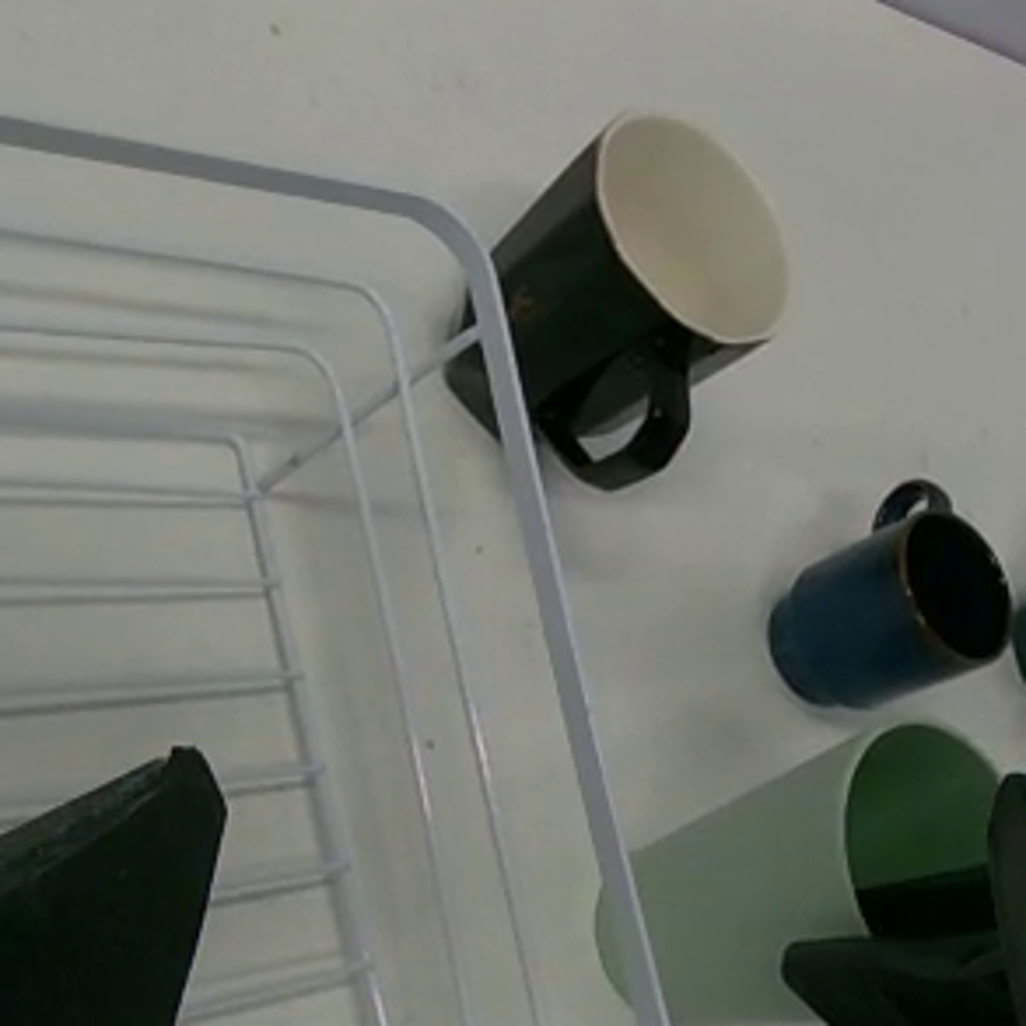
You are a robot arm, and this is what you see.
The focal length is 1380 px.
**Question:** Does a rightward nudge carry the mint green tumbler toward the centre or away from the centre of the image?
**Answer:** away from the centre

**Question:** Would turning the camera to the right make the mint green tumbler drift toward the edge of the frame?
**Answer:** no

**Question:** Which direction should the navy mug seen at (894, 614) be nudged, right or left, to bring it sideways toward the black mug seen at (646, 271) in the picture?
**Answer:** left

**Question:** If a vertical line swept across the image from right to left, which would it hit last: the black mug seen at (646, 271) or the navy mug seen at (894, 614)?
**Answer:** the black mug

